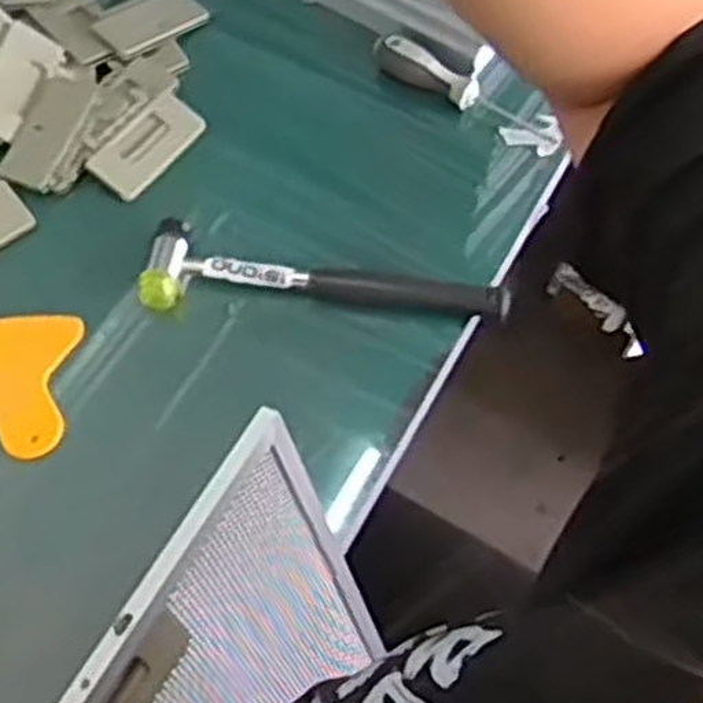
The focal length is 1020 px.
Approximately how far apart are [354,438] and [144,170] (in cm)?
24.6

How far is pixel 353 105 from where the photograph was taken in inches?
35.06

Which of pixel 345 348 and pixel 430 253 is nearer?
pixel 345 348

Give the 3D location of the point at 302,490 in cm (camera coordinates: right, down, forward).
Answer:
(-2.5, 7.1, 52.6)

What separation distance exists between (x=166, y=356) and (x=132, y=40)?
0.251 metres

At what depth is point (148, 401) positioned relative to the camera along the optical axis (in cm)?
72.0

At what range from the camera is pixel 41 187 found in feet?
2.421

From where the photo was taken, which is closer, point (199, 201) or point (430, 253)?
point (430, 253)

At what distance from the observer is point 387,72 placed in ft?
2.582

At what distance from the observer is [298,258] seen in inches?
43.17

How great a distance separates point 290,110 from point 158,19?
188 mm

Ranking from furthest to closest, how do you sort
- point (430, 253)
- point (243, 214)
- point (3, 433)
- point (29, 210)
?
point (243, 214) > point (430, 253) > point (29, 210) > point (3, 433)

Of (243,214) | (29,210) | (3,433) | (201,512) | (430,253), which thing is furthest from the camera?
(243,214)

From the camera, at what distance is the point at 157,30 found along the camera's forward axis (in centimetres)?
78.8

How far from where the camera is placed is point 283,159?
3.300 feet

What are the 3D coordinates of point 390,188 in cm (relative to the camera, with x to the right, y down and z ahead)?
(3.7, -15.2, 94.7)

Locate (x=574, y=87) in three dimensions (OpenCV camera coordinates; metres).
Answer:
(0.076, -0.090, 0.338)

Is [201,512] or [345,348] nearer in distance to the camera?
[201,512]

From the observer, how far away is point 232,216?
3.604 feet

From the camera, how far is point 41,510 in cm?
72.1

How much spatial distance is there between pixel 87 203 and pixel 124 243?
0.038m

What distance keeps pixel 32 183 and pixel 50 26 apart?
0.139m

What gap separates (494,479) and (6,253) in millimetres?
737
